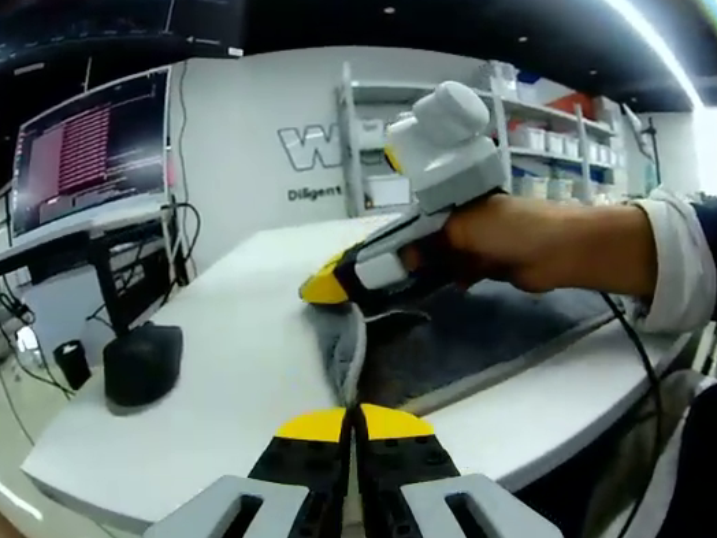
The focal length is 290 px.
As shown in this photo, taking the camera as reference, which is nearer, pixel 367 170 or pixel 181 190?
pixel 181 190

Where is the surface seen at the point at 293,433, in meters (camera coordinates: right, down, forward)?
(-0.021, 0.054, 0.083)

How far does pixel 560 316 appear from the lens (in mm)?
183

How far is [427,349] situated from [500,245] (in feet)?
0.259

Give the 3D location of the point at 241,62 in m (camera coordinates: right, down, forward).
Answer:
(-1.185, -2.152, 2.269)

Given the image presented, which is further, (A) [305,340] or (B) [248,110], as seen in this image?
(B) [248,110]

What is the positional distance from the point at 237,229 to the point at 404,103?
2155mm

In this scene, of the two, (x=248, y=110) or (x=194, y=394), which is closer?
(x=194, y=394)

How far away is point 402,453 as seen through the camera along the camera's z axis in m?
0.072

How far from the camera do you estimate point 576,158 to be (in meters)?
2.692

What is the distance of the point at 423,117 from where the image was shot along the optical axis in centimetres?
15.8

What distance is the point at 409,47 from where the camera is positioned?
8.540 feet

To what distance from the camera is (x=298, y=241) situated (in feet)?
2.418

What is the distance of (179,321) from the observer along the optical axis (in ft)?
0.872

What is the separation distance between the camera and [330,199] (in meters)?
2.862

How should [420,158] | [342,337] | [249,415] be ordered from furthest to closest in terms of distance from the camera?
[342,337] > [420,158] > [249,415]

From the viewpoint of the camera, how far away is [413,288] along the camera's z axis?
0.223 metres

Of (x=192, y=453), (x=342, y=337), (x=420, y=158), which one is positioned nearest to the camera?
(x=192, y=453)

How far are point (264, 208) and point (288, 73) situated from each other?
1.480 meters

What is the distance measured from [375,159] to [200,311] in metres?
2.853

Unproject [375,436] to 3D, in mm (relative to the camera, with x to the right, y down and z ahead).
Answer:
(6, 53, 82)

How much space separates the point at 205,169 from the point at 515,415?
9.607 feet

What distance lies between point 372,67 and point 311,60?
664 mm
